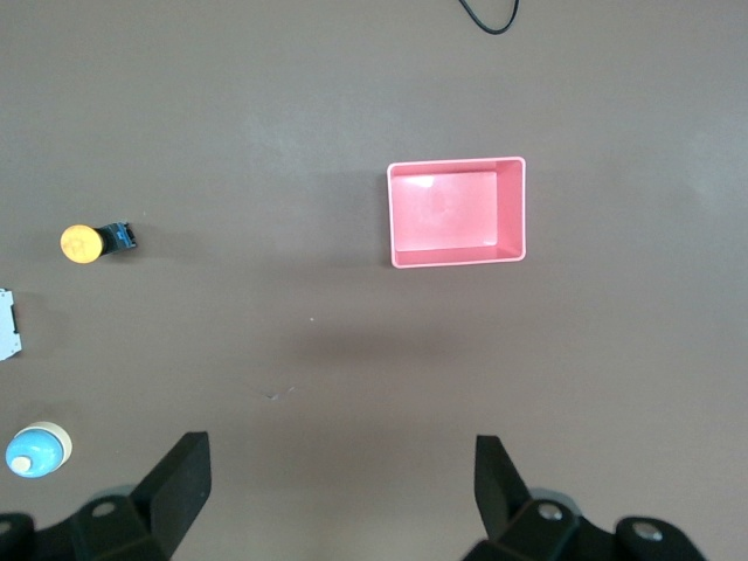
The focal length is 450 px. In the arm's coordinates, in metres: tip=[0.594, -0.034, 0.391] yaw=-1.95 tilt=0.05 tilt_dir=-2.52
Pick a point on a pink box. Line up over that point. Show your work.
Pink box: pixel (456, 209)
Going straight down, the gripper lands at: (350, 284)
Gap right in the image ≈ 0.130 m
Gap up in the image ≈ 0.089 m
Image right, in the arm's axes = (cos(yaw), sin(yaw)) = (cos(-1.95), sin(-1.95)) = (-0.370, -0.929)
Image up, in the arm's axes = (-sin(yaw), cos(yaw)) = (0.929, -0.370)
Move = gap right · image right + gap up · image up = 0.130 · (-0.370, -0.929) + 0.089 · (0.929, -0.370) = (0.035, -0.154) m
Target = tip + move = (0.594, -0.034) + (0.035, -0.154) = (0.629, -0.188) m
Distance to move = √(0.035² + (-0.154)²) = 0.158 m
Lined up before moving (within 0.02 m)? 0.158 ≥ 0.02, so no
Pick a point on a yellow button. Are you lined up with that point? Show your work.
Yellow button: pixel (82, 244)
Going straight down, the gripper lands at: (350, 284)
Gap right in the image ≈ -0.268 m
Gap up in the image ≈ 0.058 m
Image right, in the arm's axes = (cos(yaw), sin(yaw)) = (cos(-1.95), sin(-1.95)) = (-0.370, -0.929)
Image up, in the arm's axes = (-sin(yaw), cos(yaw)) = (0.929, -0.370)
Move = gap right · image right + gap up · image up = -0.268 · (-0.370, -0.929) + 0.058 · (0.929, -0.370) = (0.153, 0.228) m
Target = tip + move = (0.594, -0.034) + (0.153, 0.228) = (0.747, 0.194) m
Distance to move = √(0.153² + 0.228²) = 0.275 m
Lined up (within 0.02 m)? 0.275 ≥ 0.02, so no
